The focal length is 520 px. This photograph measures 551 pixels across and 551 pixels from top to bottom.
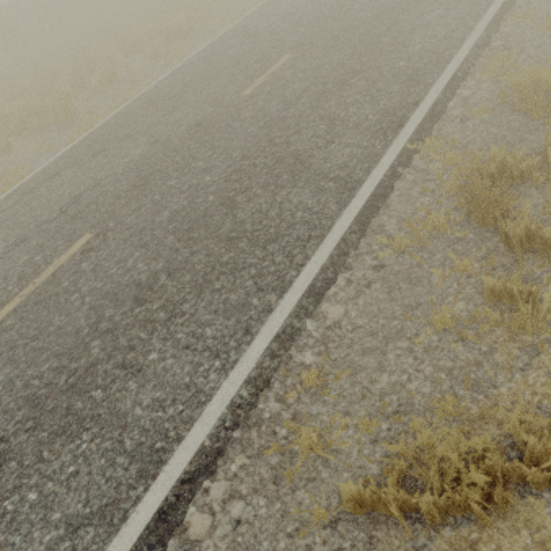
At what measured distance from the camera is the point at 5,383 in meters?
5.65

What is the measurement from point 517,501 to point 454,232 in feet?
9.94

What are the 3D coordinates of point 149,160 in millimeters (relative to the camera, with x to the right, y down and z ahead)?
(-2069, -1880, 8999)

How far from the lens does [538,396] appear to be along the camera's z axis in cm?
382

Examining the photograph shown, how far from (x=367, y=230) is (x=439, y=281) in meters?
1.28

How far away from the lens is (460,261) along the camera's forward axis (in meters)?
5.02

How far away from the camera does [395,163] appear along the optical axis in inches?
266

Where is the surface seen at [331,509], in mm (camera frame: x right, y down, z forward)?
(416, 1711, 3675)

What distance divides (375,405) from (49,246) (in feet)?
18.2

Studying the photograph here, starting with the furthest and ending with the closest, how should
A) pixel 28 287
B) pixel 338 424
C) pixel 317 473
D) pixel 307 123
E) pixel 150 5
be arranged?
pixel 150 5 > pixel 307 123 > pixel 28 287 > pixel 338 424 > pixel 317 473

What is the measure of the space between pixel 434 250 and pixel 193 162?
442 centimetres

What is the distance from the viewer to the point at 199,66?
40.8 feet

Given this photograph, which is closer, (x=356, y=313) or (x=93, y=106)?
(x=356, y=313)

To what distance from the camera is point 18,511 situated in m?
4.37

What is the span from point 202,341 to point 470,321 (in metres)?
2.58

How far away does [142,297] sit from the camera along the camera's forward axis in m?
6.09

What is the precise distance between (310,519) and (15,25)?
87.3 ft

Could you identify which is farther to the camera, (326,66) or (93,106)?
(93,106)

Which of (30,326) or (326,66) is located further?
(326,66)

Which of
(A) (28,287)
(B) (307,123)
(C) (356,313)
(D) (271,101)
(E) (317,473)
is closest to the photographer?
(E) (317,473)

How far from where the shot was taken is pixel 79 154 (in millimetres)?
10541

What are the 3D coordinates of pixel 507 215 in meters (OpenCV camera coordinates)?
(2.51, -0.63, 5.50)

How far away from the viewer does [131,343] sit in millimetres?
5551
